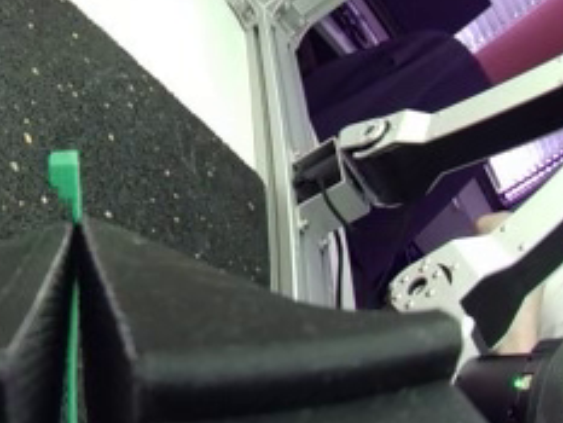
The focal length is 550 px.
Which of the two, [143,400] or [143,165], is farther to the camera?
[143,165]

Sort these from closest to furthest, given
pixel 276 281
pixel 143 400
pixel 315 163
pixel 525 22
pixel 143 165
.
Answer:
pixel 143 400 < pixel 143 165 < pixel 276 281 < pixel 315 163 < pixel 525 22

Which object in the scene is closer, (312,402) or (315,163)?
(312,402)

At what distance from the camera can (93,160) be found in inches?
13.68

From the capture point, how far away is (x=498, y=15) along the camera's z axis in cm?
282.2

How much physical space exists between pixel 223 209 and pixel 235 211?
0.068ft

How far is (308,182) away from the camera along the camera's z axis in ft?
1.814

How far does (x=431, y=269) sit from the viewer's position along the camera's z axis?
0.361 metres

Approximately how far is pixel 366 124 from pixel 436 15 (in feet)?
5.356

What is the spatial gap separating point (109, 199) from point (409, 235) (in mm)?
1157

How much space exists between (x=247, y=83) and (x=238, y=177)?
215 mm

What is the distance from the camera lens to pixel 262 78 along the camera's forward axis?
27.73 inches

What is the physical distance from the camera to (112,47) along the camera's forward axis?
42.6 cm

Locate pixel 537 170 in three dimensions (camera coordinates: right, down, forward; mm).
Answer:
(1894, -173, 3695)

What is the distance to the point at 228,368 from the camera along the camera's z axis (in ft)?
0.139

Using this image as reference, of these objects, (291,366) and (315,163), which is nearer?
(291,366)

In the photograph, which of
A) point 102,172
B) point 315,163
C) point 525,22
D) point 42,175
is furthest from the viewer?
point 525,22

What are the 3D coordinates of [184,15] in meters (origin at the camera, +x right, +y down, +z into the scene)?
(-0.111, -0.235, 0.624)

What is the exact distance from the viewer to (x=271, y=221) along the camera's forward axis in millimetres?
541

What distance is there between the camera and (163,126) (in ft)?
1.455

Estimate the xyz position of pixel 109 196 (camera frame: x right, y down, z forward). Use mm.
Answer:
(-112, -9, 348)

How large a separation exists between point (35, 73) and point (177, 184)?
14.5cm

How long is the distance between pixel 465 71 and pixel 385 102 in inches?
7.64
